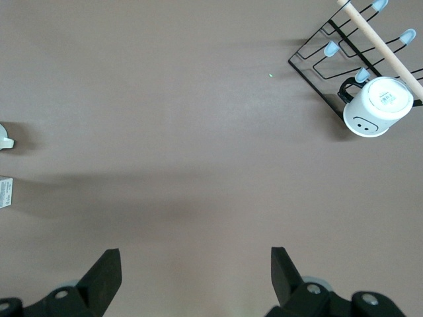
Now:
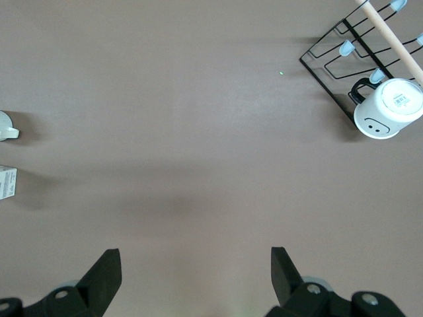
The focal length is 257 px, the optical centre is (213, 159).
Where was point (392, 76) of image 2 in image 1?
[380, 74]
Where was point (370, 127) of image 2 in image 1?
[359, 125]
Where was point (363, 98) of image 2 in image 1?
[352, 97]
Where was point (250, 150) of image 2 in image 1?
[242, 152]
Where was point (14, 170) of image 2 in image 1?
[10, 179]
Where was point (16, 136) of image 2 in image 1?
[11, 146]
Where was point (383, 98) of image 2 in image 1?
[370, 97]
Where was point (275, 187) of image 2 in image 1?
[269, 188]
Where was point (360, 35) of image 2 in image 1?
[347, 36]
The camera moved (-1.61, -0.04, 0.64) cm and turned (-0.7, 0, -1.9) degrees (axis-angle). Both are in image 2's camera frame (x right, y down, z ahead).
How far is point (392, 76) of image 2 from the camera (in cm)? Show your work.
Same point in image 1: (380, 74)
Lens distortion: small
With the camera's turn undone = (380, 74) rotated by (0.7, 0, 1.9) degrees = (383, 76)
Shift in x = 383 - 392 = -9 px, too small to triangulate
Depth by eye: about 58.8 cm
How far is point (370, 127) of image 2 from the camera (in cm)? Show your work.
Same point in image 1: (359, 125)
Lens distortion: small
With the camera's turn undone = (359, 125) rotated by (0.7, 0, 1.9) degrees = (360, 127)
Shift in x = 360 - 370 = -10 px
Pixels from centre = 360 - 213 = 147 px
Depth = (focal length * move right - pixels from centre * move ahead) / shift = (257 * (-1.61) - 147 * 0.64) / (-10) = (-413.77 - 94.08) / (-10) = -507.85 / (-10) = 50.8 cm
